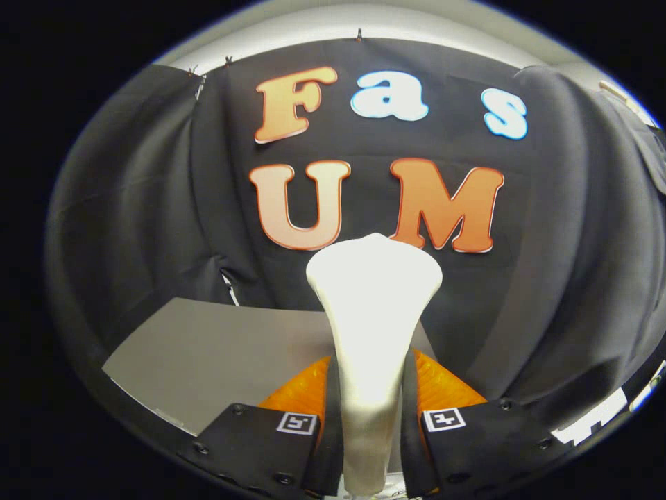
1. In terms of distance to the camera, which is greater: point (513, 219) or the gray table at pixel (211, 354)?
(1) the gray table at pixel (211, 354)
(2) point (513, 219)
(2)
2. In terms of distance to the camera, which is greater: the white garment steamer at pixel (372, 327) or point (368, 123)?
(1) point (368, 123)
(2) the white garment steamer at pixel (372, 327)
(1)
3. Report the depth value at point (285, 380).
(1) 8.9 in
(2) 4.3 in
(1)
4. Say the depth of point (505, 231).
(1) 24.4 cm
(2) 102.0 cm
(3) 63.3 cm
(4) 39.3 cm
(3)
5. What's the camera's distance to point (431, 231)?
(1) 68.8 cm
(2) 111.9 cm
(1)
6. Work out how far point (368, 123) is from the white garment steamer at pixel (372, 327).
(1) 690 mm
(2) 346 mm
(1)
